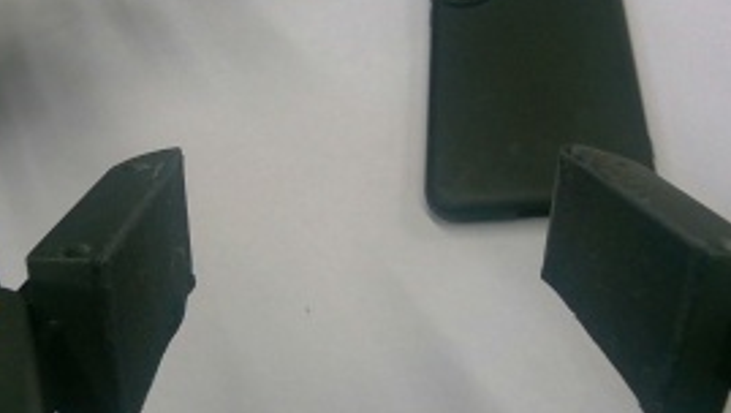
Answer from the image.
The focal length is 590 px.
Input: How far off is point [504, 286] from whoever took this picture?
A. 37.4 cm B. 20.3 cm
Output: B
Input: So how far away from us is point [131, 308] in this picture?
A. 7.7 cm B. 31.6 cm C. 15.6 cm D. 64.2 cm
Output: A
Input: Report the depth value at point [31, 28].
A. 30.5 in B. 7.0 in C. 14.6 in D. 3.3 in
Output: C
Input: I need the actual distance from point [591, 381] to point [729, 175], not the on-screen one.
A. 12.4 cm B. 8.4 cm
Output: B
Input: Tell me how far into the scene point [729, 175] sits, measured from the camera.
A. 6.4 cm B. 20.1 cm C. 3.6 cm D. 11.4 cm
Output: B
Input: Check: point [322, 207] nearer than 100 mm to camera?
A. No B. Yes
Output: A
